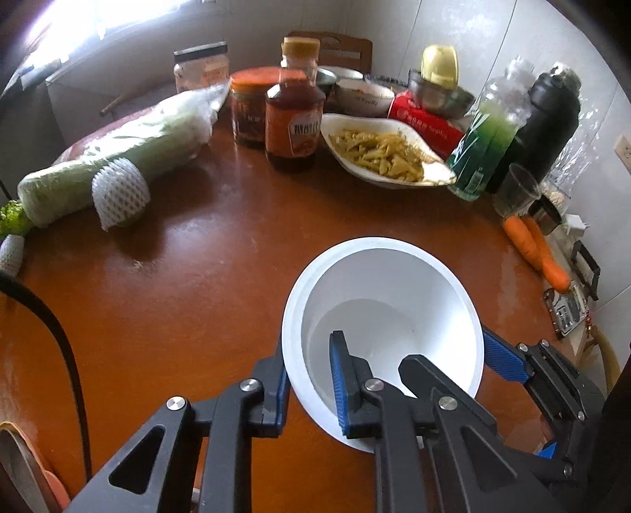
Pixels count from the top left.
Relative to the camera, is the wrapped cabbage at (130, 158) nearer than the green bottle at (489, 146)? Yes or no? yes
What's the depth of the white bowl at (389, 316) in this frame (centimetres)? No need to be exact. Just the number. 16
Please estimate how far the green bottle at (489, 146) lies from the surface at (404, 372). Report lengths in centimetres. No need to be exact. Just the number. 29
Where along the depth axis is the brown table at (197, 284), counting from the camera (centimetres)? No need to be exact. Just the number. 18
what depth is the surface at (370, 263) at
Report lengths in centimetres. No need to be exact. Just the number. 14
depth from camera for the orange-lidded jar at (249, 107)
Report lengths in centimetres. No need to be exact. Just the number. 23
Estimate the camera's range to the brown sauce bottle at (293, 118). Report lengths in centimetres. No need to be exact. Just the number. 20
